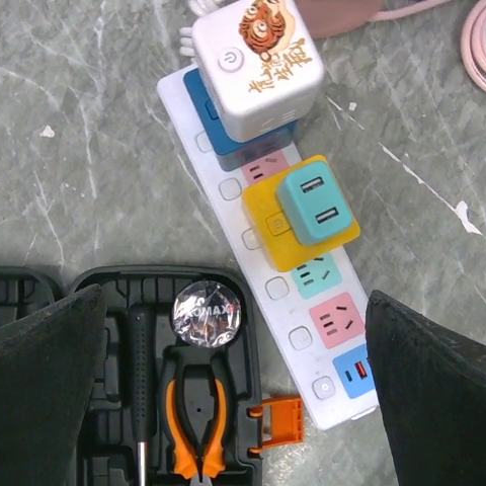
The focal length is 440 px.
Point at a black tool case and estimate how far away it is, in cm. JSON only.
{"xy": [2, 293], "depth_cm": 34.7}
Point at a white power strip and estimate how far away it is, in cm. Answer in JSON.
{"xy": [303, 323], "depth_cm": 33.4}
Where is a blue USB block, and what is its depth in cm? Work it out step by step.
Position in the image: (315, 207)
Edge pixels: (297, 169), (329, 237)
Apparent size = sqrt((329 - 297)^2 + (237 - 169)^2) = 75 px
Real size ≈ 4.0 cm
Depth = focal length * real size / apparent size = 440 * 4.0 / 75 = 23.5 cm
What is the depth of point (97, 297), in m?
0.140
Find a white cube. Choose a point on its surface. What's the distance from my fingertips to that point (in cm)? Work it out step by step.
Where the fingertips would meet: pixel (235, 297), depth ≈ 14.9 cm
White cube: pixel (258, 60), depth ≈ 22.1 cm
Ahead = object depth - fingertip depth = 22.1 - 14.9 = 7.2 cm
Right of the fingertips ≈ 0.9 cm
Down from the fingertips ≈ -11.1 cm
Total distance = sqrt(ahead^2 + right^2 + down^2) = sqrt(7.2^2 + 0.9^2 + (-11.1)^2) = 13.3 cm
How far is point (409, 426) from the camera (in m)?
0.107
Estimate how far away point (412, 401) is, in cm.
10.5
